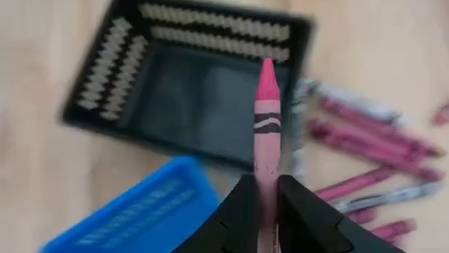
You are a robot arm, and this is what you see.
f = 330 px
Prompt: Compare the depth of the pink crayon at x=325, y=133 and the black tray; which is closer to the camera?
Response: the pink crayon

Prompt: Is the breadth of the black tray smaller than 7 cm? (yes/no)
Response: no

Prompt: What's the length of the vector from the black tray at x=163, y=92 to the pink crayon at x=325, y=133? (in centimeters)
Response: approximately 13.7 cm

